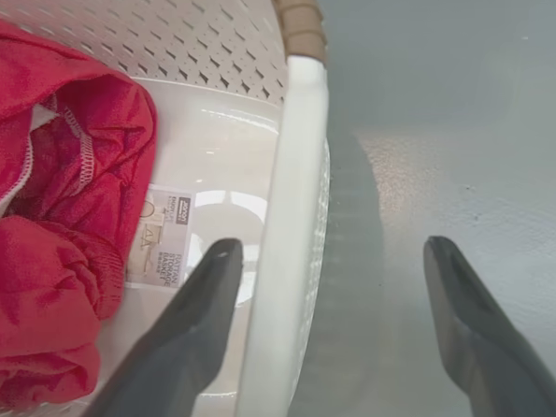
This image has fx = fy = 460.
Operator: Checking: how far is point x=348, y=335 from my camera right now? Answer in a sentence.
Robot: The z-distance from the camera to point x=348, y=335 is 23.9 centimetres.
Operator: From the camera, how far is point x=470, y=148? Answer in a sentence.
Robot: The estimated depth of point x=470, y=148 from the camera is 22.9 centimetres.
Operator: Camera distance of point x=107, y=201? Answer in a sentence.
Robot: The range from the camera to point x=107, y=201 is 27.1 centimetres.
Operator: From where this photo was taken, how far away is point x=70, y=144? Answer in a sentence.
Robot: The picture puts point x=70, y=144 at a depth of 26.6 centimetres.
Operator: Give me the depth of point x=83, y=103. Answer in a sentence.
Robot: Point x=83, y=103 lies at roughly 25.9 centimetres from the camera.
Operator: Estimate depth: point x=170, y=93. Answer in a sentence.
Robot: From where the picture was taken, point x=170, y=93 is about 27.3 centimetres away.
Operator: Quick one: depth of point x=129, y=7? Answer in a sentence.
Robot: Along the camera's viewing axis, point x=129, y=7 is 21.5 centimetres out.
